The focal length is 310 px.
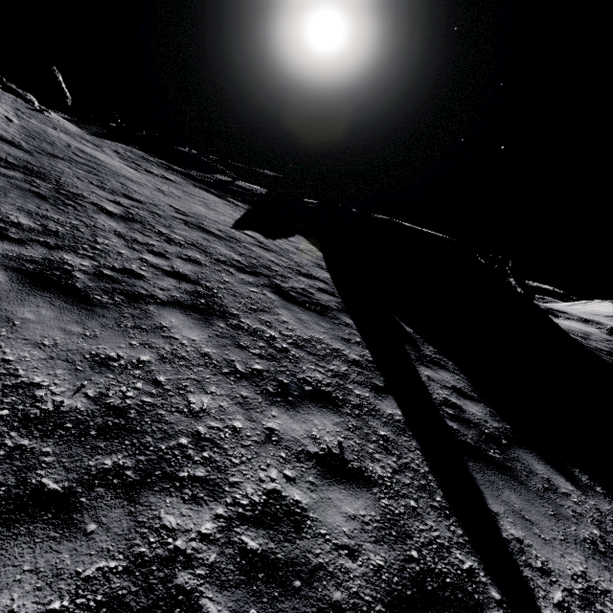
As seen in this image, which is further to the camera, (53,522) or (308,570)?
(308,570)

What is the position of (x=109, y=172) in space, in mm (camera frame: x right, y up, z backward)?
(-6979, 4737, -10867)

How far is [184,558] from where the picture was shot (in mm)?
1869

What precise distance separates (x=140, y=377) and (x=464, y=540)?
344 centimetres

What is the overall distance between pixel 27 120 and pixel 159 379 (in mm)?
15932

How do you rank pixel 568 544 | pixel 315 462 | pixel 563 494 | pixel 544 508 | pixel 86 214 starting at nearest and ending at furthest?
1. pixel 315 462
2. pixel 568 544
3. pixel 544 508
4. pixel 563 494
5. pixel 86 214

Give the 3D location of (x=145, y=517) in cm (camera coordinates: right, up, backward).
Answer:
(-104, -136, -198)

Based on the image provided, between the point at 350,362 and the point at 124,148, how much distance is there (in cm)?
2364

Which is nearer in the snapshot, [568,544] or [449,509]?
[449,509]

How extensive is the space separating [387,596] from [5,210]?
23.5 feet

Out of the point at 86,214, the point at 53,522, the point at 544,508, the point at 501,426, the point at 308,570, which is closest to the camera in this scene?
the point at 53,522

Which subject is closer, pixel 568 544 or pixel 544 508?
pixel 568 544

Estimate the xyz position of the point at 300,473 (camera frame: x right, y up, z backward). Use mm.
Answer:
(-56, -1516, -2779)

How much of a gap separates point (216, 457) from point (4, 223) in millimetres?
4964

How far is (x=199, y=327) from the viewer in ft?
14.0

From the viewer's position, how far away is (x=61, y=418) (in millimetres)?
2326

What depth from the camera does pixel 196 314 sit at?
453 centimetres

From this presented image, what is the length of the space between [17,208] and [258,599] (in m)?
6.73

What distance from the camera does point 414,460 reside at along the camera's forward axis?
3625 mm

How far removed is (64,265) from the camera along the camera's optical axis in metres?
4.24

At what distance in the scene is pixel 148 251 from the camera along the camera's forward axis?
19.5 feet

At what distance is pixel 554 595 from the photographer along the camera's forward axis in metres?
2.75

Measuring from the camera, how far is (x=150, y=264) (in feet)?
17.8
